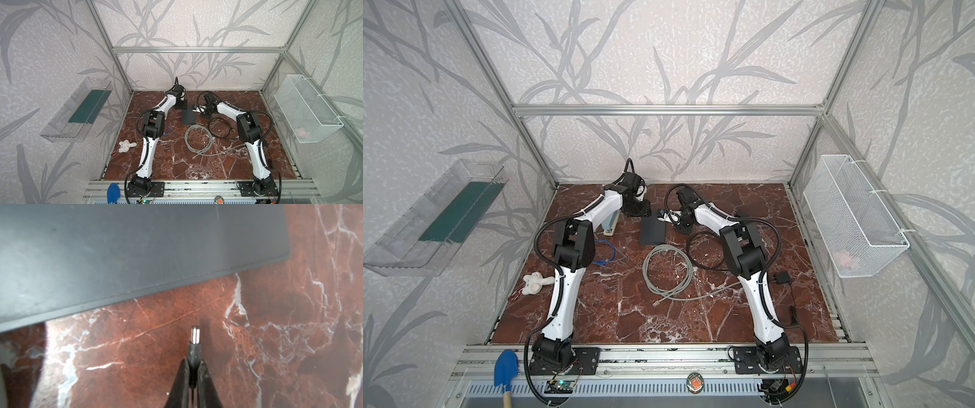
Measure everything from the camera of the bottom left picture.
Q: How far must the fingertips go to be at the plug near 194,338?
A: 2.1 cm.
